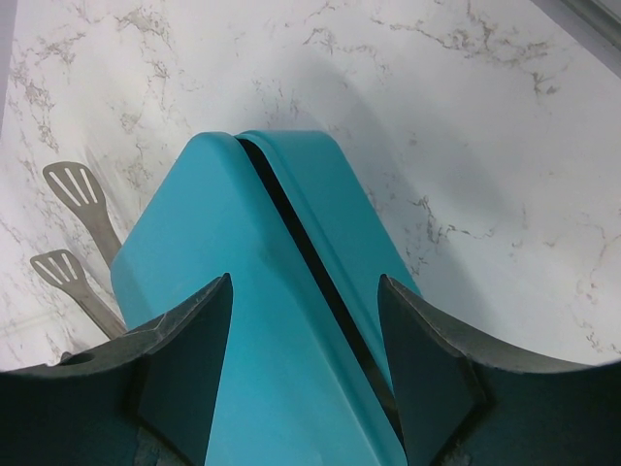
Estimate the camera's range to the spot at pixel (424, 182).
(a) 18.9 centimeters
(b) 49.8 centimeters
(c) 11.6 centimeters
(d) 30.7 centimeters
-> (a) 18.9 centimeters
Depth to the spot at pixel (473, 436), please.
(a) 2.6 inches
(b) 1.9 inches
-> (a) 2.6 inches
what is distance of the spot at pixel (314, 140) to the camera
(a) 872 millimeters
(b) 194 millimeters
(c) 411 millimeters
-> (b) 194 millimeters
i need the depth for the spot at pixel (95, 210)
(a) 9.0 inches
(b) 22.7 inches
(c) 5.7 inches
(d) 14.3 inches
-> (d) 14.3 inches
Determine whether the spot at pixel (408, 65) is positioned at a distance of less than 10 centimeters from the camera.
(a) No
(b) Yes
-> (a) No
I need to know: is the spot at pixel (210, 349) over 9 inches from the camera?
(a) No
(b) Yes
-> (a) No
